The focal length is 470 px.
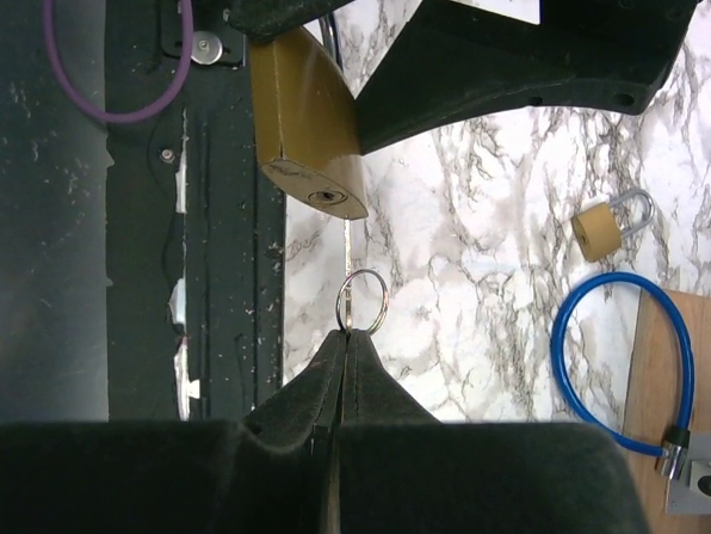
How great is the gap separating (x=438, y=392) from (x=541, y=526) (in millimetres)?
472

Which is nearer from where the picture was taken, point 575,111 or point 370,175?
point 370,175

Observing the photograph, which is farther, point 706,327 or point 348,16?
point 706,327

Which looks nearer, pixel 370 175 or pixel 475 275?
pixel 370 175

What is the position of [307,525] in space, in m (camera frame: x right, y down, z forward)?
(-0.006, 0.035, 0.062)

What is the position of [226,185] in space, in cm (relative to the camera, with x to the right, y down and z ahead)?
(-11.7, -7.3, 42.8)

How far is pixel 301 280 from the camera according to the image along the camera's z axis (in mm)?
444

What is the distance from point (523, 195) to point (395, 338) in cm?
21.3

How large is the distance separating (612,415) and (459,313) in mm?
240

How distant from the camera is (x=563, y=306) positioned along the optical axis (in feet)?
1.71

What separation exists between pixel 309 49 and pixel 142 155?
309mm

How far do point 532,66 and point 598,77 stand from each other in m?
0.02

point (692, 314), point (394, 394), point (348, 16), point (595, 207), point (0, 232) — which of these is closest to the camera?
point (394, 394)

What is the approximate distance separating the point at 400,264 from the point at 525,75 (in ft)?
1.02

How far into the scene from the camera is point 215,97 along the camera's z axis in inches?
16.75

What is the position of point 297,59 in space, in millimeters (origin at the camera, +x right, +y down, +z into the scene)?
(-17, -63, 143)

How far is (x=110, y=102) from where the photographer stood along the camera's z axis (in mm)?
401

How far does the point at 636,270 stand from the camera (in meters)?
0.55

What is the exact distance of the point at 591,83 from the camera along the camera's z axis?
0.540ft

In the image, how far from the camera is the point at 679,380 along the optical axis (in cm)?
55.2

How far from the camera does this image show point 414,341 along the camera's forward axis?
1.555 ft

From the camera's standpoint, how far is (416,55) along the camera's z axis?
0.19 m

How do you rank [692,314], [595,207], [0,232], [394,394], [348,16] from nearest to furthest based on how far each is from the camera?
[394,394]
[0,232]
[348,16]
[595,207]
[692,314]
